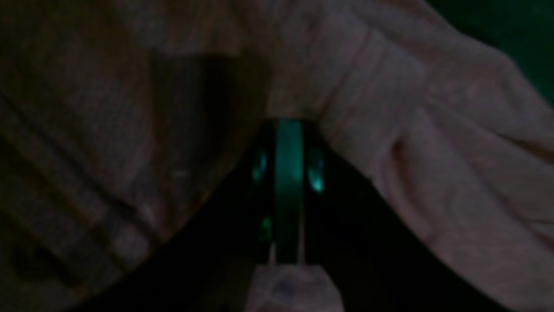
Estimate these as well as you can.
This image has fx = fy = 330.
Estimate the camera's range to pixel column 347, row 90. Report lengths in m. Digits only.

0.125

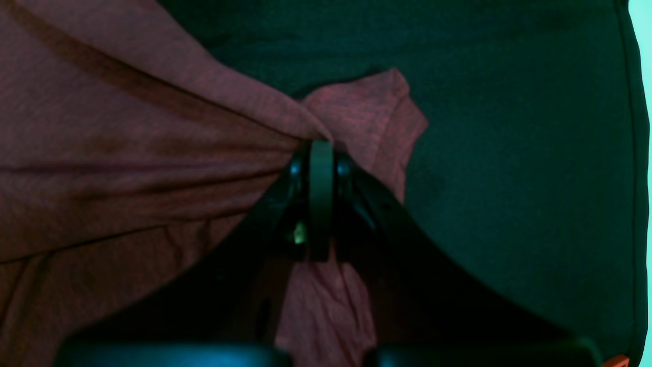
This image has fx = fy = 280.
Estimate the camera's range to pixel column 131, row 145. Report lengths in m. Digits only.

0.118

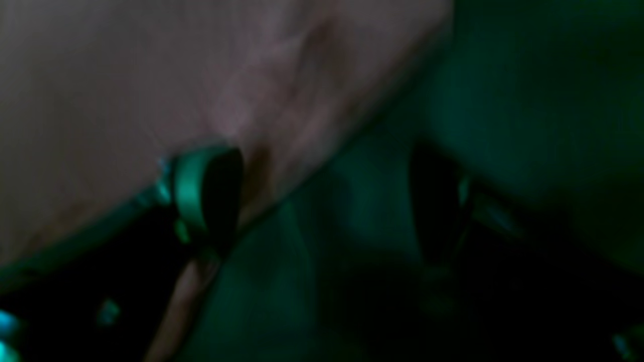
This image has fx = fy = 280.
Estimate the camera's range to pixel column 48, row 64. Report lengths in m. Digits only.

0.244

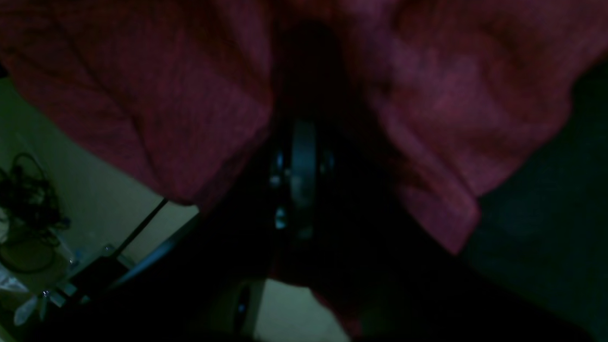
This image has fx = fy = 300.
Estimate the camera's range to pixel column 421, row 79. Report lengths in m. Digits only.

0.097

